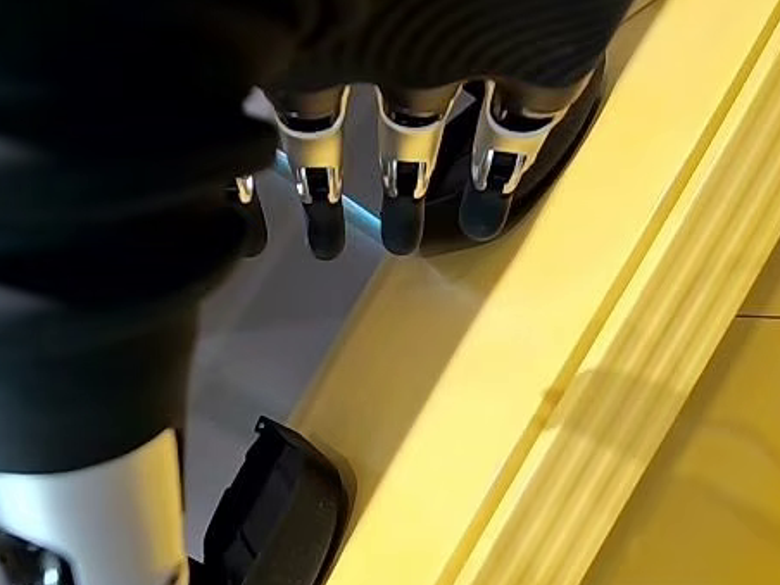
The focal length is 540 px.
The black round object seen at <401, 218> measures 1.5 cm across.
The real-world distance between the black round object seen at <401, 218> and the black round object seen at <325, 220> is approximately 2.6 cm.
